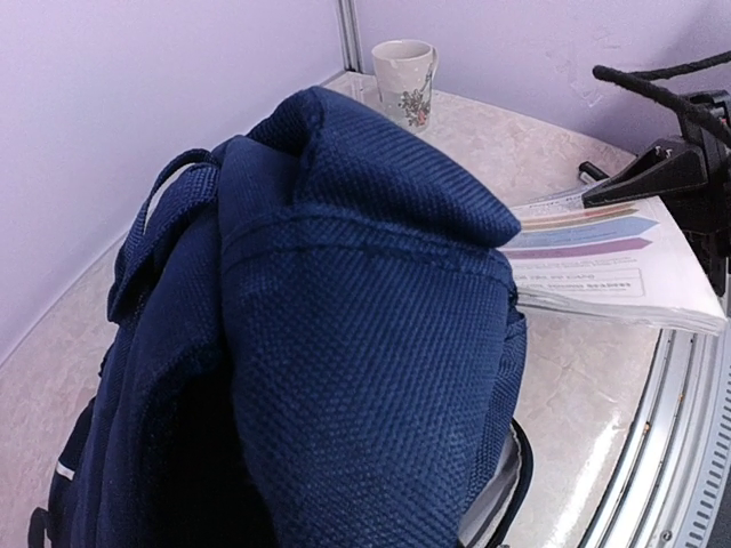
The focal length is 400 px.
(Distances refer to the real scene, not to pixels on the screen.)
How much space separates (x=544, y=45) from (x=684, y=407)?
2.001 feet

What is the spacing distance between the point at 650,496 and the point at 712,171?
0.287 metres

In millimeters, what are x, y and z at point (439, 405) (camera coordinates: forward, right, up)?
(52, 10, -18)

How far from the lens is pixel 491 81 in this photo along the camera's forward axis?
0.710 m

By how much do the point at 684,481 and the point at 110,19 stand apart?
34.35 inches

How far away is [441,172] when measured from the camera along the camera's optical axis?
2.41 inches

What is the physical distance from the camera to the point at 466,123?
63.6cm

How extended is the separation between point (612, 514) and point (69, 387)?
2.007 feet

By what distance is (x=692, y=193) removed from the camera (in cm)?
16.9

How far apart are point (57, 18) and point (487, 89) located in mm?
757

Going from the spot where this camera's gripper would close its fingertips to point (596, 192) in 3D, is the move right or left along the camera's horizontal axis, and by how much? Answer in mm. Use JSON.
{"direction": "right", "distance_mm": 134}

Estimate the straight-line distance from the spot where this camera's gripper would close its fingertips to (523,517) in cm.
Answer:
27.6

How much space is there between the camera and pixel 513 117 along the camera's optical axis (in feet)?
2.110

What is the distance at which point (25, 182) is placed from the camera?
1.335 ft

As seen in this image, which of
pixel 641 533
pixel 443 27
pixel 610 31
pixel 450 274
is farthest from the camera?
pixel 443 27

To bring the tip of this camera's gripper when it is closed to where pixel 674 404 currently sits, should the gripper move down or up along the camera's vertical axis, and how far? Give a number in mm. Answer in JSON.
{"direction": "down", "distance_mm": 81}

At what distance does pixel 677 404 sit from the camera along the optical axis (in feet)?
1.019

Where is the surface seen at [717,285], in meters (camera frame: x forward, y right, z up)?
(0.173, 0.205, -0.007)

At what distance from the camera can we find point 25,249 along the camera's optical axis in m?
0.440

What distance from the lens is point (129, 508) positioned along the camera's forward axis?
0.050m

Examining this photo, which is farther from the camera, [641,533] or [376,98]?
[376,98]

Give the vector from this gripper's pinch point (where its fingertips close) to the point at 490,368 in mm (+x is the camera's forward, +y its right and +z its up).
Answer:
(-33, 19, 36)

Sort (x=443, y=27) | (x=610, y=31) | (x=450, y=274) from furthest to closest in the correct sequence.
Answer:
(x=443, y=27) > (x=610, y=31) > (x=450, y=274)

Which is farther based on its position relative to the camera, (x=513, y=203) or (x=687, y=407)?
(x=513, y=203)

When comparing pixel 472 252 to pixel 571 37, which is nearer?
pixel 472 252

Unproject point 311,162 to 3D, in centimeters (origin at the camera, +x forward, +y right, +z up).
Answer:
(5.6, -0.8, 1.6)

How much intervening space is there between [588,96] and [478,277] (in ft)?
2.411
